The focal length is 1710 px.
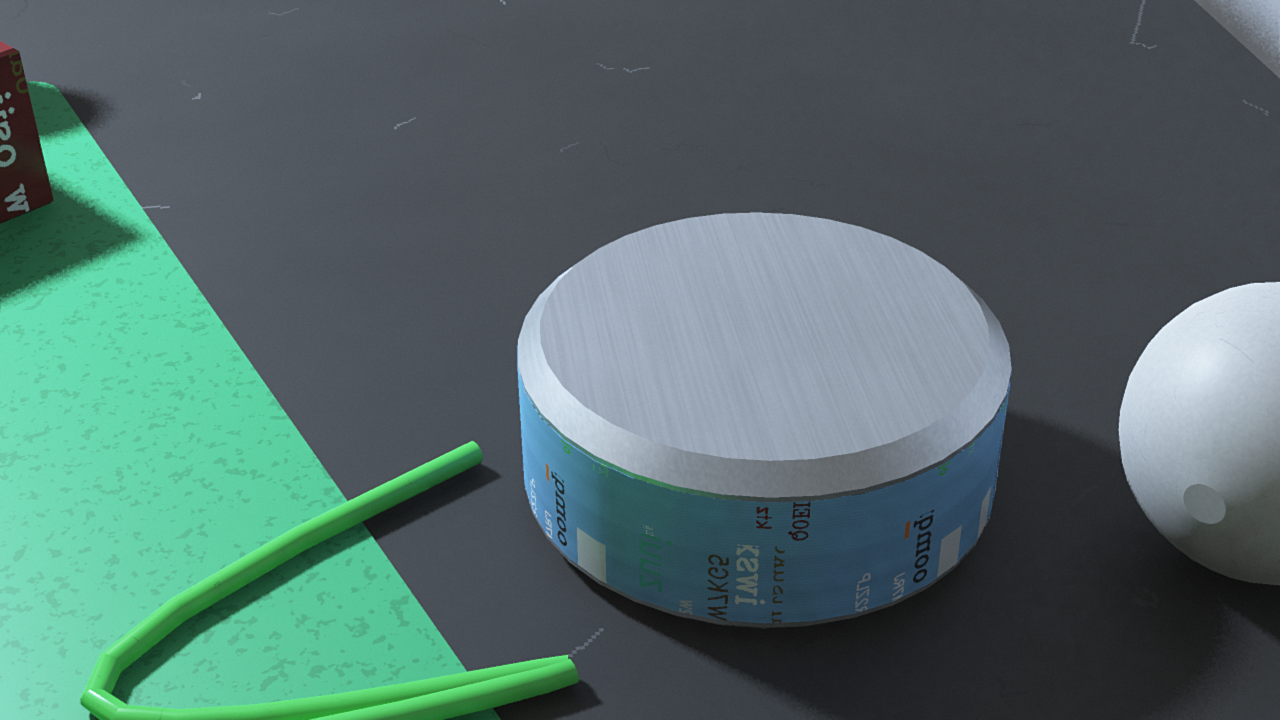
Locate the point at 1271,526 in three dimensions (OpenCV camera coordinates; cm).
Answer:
(9.8, 2.6, 26.5)

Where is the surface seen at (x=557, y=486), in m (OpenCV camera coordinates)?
(-0.014, 0.021, 0.285)

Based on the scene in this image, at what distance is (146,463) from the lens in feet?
1.051

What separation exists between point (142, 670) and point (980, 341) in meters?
0.148

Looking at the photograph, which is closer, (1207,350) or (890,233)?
(1207,350)

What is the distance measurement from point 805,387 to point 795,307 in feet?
0.079

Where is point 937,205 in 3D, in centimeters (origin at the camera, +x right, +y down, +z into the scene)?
(6.9, -3.6, 39.9)

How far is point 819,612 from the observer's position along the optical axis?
0.908ft

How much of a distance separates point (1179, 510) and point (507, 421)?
12.6 cm

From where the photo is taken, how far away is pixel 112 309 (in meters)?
0.364

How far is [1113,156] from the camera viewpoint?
0.419 metres

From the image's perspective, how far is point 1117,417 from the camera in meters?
0.330

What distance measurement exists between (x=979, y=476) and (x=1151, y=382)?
3.1 cm

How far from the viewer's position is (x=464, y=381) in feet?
1.123

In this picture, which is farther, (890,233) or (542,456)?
(890,233)

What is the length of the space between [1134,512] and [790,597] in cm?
7.3

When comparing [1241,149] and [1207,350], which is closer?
[1207,350]

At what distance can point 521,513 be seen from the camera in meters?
0.308

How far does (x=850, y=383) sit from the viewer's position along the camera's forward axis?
280 mm

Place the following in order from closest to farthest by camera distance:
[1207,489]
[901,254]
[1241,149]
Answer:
1. [1207,489]
2. [901,254]
3. [1241,149]

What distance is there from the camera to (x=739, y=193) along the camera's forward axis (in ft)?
1.328

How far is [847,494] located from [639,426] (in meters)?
0.034

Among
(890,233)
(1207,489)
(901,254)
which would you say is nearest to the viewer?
(1207,489)
